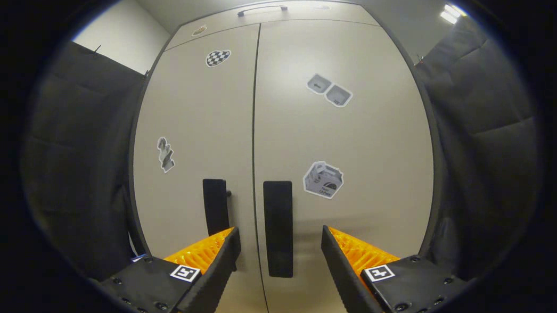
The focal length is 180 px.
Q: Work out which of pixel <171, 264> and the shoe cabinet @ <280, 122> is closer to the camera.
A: Pixel <171, 264>.
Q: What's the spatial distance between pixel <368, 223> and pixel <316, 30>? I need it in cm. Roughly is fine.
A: Approximately 35 centimetres.
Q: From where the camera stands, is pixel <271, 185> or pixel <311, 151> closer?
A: Pixel <271, 185>.
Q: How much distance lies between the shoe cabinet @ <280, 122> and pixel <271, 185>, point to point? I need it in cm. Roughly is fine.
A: Approximately 9 centimetres.
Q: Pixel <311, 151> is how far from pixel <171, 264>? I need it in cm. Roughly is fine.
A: Approximately 18 centimetres.
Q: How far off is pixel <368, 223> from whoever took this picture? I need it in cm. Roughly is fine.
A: Approximately 17 centimetres.
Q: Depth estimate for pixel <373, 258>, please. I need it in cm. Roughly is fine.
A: Approximately 8 centimetres.
